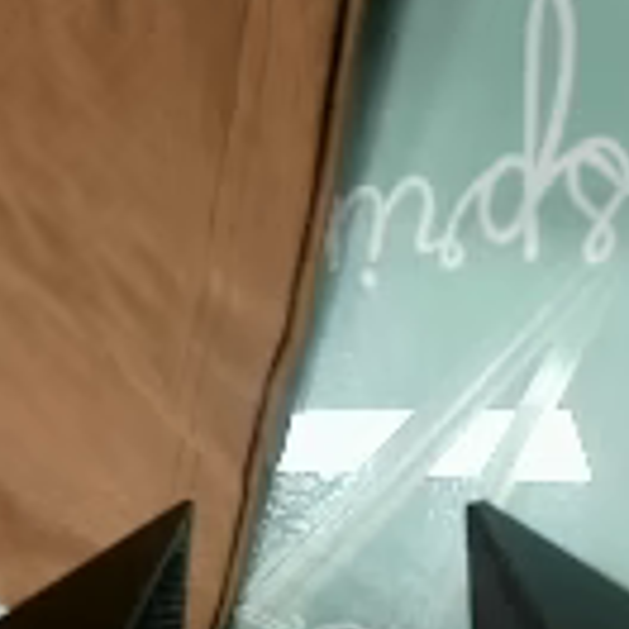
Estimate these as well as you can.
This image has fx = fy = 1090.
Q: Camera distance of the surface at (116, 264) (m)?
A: 0.274m
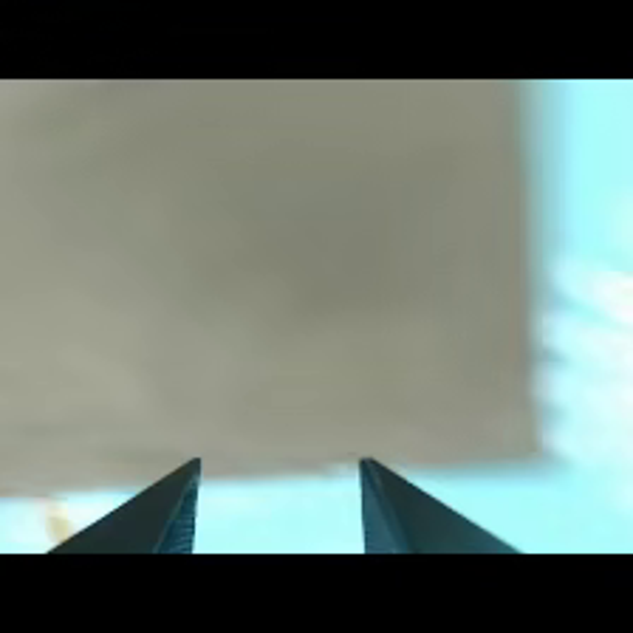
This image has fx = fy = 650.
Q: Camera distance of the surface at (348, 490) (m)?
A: 0.273m
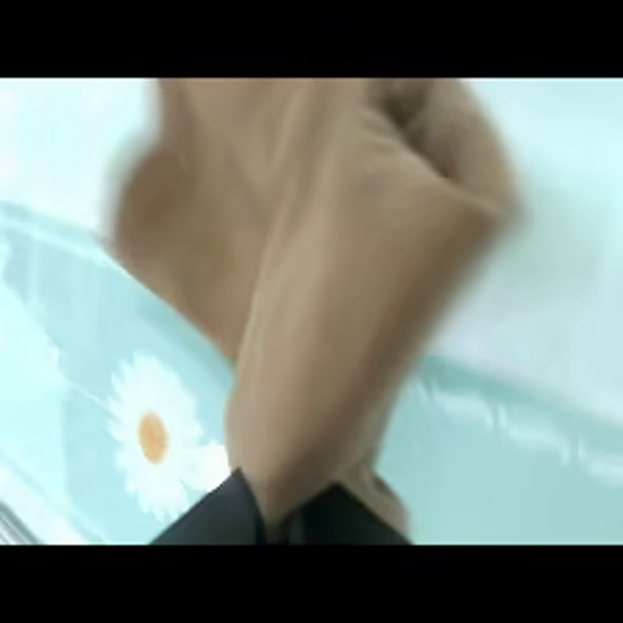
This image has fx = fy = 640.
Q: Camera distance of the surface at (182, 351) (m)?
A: 0.446m
